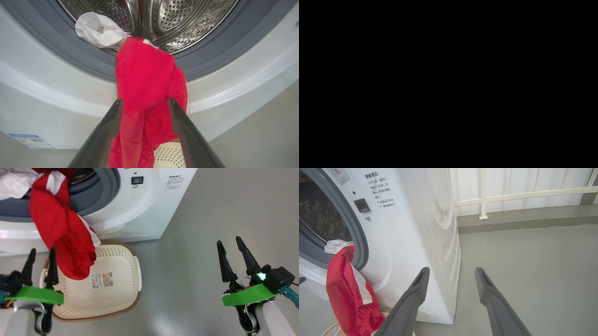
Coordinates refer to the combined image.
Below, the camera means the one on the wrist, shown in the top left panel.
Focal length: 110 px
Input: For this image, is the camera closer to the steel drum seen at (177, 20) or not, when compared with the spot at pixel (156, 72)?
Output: No.
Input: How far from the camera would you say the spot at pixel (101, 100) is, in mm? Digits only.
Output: 234
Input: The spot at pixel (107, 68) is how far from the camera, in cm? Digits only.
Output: 19.8
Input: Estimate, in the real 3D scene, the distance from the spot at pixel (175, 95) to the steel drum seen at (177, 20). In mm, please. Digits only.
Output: 396
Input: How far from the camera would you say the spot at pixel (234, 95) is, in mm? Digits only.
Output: 220
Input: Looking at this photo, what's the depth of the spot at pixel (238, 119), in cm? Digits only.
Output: 25.4
